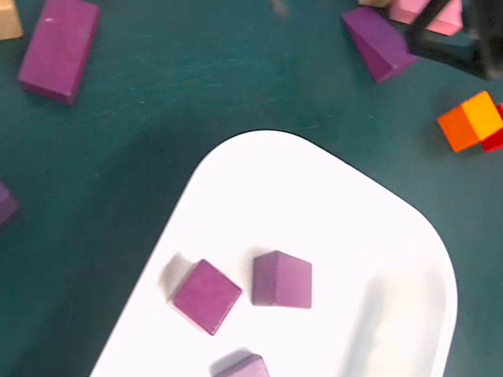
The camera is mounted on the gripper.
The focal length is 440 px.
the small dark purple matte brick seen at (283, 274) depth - 25.6 centimeters
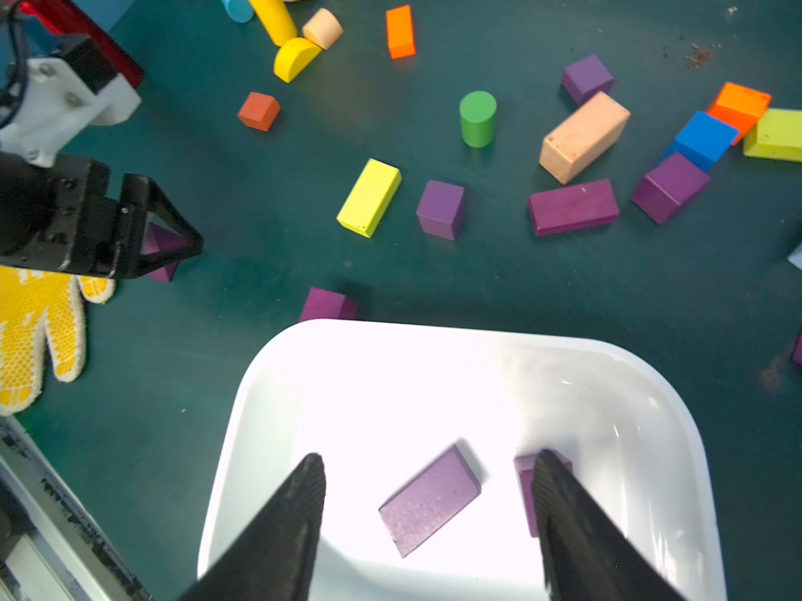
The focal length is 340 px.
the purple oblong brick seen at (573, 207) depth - 25.6 centimeters
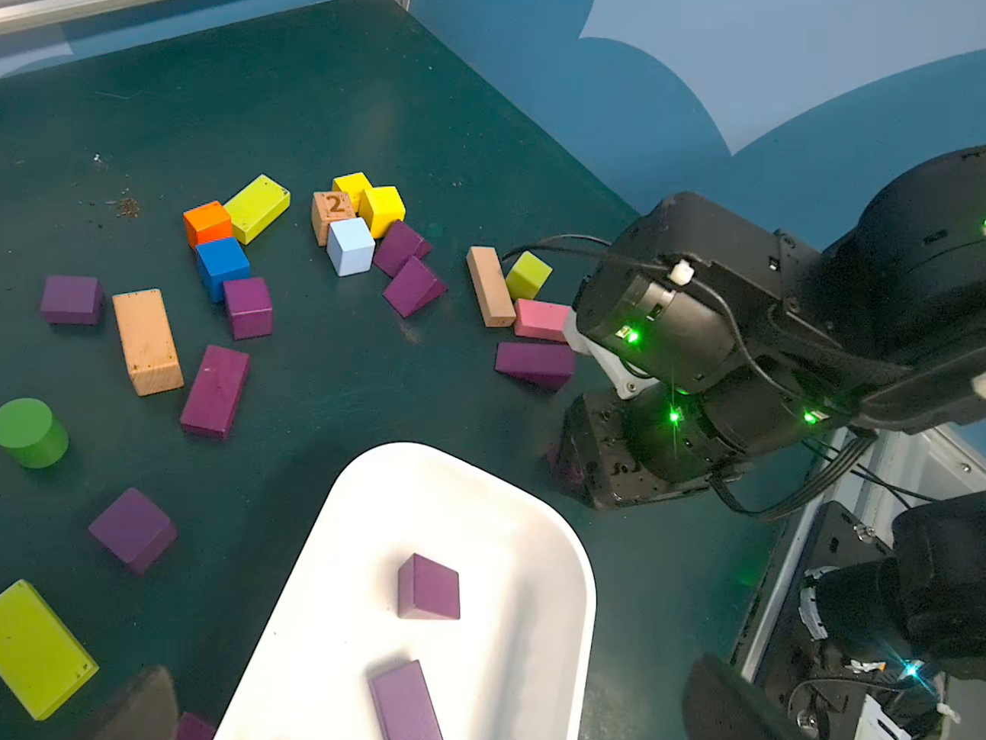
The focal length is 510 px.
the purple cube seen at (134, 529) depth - 27.5 centimeters
